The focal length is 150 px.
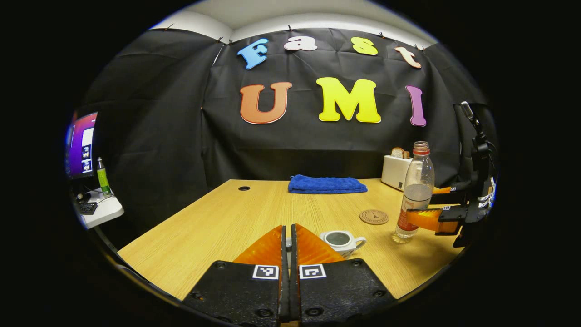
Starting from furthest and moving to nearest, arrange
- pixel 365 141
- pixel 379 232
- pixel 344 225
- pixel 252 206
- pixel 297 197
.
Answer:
1. pixel 365 141
2. pixel 297 197
3. pixel 252 206
4. pixel 344 225
5. pixel 379 232

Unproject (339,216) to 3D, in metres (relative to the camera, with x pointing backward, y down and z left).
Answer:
(-0.358, 0.161, -0.137)

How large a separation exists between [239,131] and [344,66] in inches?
28.85

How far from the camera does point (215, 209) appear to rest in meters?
0.375

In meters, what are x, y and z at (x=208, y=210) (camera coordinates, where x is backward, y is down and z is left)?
(-0.366, 0.155, 0.250)

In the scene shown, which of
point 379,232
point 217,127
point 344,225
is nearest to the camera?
point 379,232

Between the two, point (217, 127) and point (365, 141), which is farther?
point (217, 127)

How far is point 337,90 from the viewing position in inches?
24.47

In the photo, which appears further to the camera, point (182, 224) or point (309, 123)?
point (309, 123)

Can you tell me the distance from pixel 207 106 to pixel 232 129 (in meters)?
0.265

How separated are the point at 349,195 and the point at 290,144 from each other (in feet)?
1.257

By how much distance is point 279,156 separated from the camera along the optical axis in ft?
2.339

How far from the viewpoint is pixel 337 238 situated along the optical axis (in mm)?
194

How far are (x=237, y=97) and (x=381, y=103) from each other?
80.9 cm

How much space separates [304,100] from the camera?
667mm

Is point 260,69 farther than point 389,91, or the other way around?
point 260,69

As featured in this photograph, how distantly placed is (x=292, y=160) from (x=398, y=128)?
611mm

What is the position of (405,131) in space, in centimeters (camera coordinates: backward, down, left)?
(-57.4, -20.5, -62.6)

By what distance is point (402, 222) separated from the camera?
17.2 centimetres

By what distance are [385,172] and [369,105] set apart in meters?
0.397

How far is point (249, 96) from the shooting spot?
70.7 cm

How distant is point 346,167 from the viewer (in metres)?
0.685

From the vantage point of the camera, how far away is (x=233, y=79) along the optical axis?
704mm
